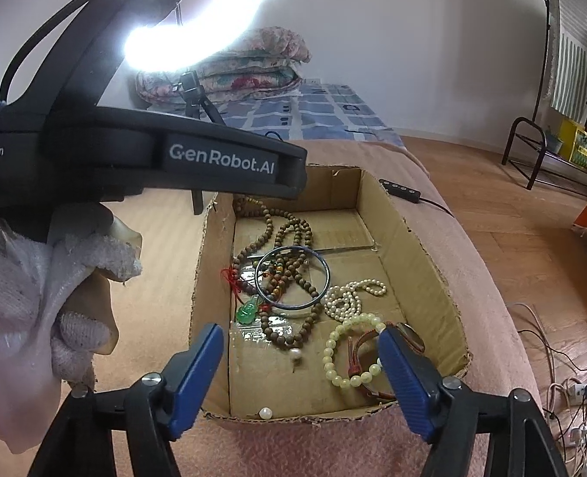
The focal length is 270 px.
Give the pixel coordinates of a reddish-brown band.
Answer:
(363,345)

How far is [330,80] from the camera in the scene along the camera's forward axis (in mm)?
1373

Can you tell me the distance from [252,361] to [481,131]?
6.667ft

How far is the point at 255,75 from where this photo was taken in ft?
3.126

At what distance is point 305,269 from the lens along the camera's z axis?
26.6 cm

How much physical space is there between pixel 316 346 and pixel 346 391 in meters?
0.044

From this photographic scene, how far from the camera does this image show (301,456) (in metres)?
0.138

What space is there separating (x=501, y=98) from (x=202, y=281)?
209.5 cm

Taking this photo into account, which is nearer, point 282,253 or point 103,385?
point 103,385

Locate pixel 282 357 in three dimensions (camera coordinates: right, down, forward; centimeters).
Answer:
(-0.9, 9.2, 19.4)

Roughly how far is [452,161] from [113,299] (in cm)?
161.1

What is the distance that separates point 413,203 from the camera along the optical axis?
368 mm

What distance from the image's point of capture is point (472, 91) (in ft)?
4.174

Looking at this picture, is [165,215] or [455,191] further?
[455,191]

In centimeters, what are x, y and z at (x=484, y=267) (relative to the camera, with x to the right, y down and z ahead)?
(24.3, 3.3, 27.6)

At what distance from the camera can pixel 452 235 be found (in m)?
0.319

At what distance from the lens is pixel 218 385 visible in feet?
0.520

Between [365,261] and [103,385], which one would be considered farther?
[365,261]
